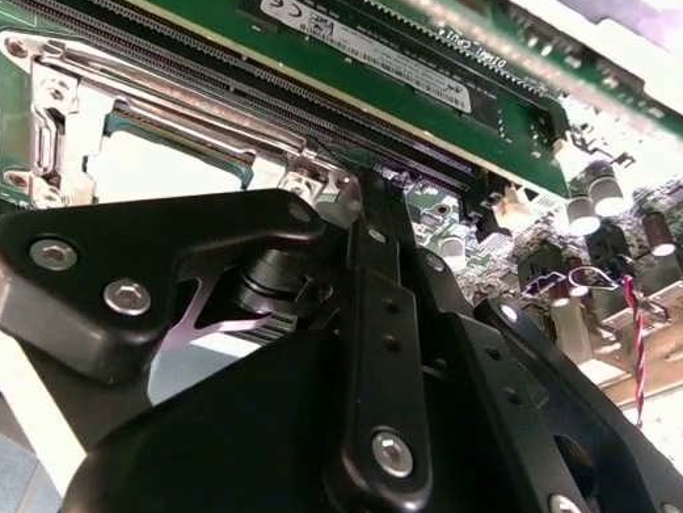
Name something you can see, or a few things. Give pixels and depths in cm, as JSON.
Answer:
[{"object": "socket", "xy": [348, 181], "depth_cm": 14.7}, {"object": "module", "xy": [367, 43], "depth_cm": 10.4}]

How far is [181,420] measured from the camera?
63 mm

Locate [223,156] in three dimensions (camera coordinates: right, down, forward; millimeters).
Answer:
(-34, -29, 147)

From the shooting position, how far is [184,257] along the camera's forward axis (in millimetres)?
86

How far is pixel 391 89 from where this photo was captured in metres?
0.100

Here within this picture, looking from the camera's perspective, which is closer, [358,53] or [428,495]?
[428,495]

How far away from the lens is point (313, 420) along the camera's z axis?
71 millimetres

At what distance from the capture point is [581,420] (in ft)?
0.317

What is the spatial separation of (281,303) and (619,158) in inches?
3.93

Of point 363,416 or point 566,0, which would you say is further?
point 363,416

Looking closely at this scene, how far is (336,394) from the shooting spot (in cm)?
7.4

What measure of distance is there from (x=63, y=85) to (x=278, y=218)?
7.1 centimetres

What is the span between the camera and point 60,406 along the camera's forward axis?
0.213 ft

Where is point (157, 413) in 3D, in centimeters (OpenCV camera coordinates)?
(-2.2, 1.9, 6.3)

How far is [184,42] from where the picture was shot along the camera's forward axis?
0.121 meters

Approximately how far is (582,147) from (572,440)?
0.229 feet

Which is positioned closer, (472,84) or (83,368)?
(83,368)

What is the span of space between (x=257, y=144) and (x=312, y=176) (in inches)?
0.71
